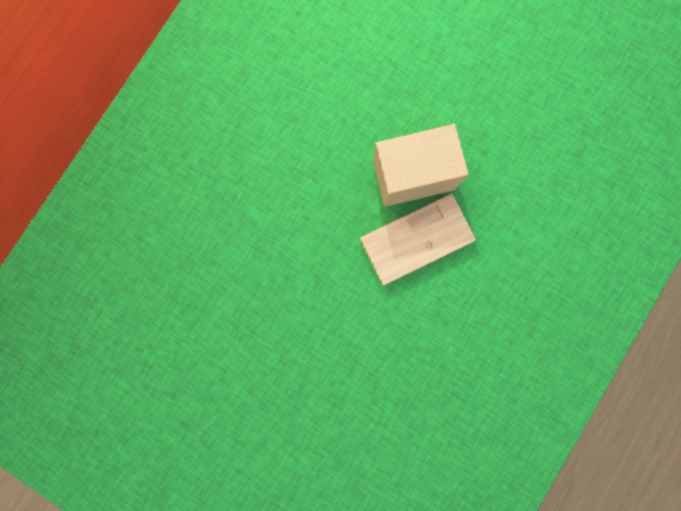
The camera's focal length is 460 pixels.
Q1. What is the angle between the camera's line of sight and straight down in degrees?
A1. 5

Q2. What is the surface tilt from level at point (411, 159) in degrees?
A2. 0

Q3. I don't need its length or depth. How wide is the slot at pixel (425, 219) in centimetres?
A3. 1.7

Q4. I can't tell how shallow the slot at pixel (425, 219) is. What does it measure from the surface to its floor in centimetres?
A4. 0.6

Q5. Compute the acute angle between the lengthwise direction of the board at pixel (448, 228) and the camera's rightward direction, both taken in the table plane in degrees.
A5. 26

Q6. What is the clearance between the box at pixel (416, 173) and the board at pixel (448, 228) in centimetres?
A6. 0.5

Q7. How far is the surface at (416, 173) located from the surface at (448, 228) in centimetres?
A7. 8.5

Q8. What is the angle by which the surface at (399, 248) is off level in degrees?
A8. 0

